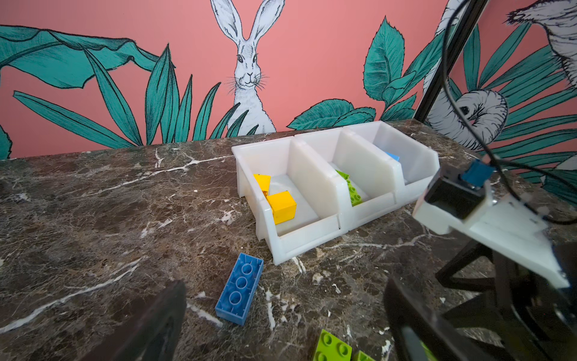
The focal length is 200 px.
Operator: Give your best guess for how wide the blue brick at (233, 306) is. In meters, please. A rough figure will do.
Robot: 0.04 m
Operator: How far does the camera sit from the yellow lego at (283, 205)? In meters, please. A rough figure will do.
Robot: 0.31 m
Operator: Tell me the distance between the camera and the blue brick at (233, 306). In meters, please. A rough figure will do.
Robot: 0.22 m
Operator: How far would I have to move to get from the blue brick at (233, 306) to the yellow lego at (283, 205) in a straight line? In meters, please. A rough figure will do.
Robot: 0.14 m
